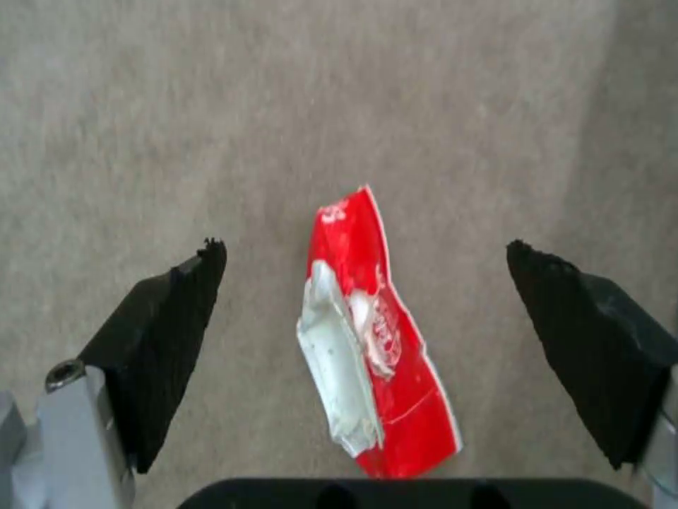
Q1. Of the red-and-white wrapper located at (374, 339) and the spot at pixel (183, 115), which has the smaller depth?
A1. The red-and-white wrapper located at (374, 339).

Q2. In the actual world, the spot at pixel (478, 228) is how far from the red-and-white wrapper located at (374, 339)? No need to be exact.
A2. Approx. 141 mm.

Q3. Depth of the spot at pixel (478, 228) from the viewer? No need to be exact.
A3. Approx. 312 mm.

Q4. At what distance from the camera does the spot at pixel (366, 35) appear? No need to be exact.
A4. Approx. 345 mm.

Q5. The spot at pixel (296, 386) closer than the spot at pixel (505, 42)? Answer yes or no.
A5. Yes.

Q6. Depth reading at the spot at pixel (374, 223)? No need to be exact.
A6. Approx. 277 mm.

